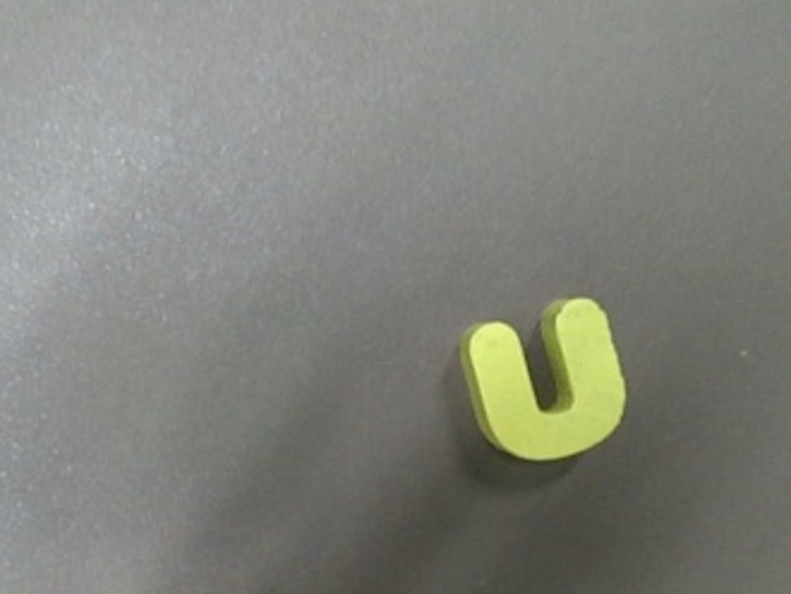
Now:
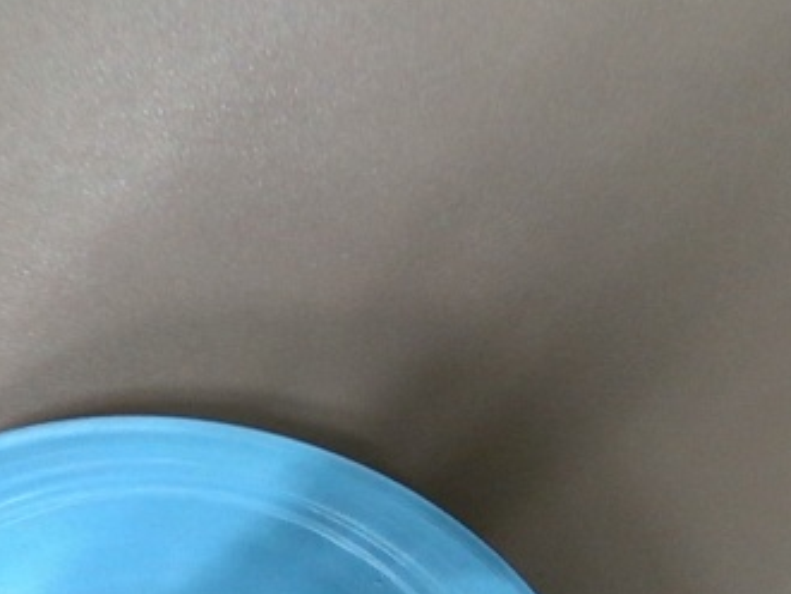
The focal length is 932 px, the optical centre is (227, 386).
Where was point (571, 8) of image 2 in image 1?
out of view
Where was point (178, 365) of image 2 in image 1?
out of view
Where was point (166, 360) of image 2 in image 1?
out of view
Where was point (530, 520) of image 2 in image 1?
out of view
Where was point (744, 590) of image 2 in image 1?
out of view
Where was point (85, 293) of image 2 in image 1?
out of view
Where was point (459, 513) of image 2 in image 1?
out of view
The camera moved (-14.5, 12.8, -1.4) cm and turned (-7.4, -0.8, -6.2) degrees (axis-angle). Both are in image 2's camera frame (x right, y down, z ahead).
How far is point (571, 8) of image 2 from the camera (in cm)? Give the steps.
Match in image 1: out of view, so can't triangulate
Depth ≈ 18.2 cm
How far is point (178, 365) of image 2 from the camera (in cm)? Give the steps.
Match in image 1: out of view, so can't triangulate
Depth ≈ 19.5 cm
